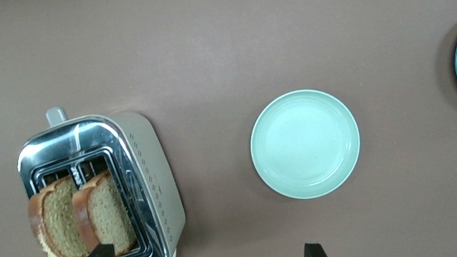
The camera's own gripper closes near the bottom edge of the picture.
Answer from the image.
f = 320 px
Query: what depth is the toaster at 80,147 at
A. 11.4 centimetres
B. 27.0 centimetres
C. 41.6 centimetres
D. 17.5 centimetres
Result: C
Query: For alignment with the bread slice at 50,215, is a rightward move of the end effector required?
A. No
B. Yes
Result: A
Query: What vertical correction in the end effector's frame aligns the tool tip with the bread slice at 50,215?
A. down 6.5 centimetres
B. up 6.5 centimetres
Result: A
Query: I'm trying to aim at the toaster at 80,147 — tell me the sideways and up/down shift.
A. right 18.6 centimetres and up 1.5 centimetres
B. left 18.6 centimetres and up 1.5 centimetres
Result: B
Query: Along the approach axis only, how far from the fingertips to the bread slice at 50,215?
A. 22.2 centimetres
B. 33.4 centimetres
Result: A
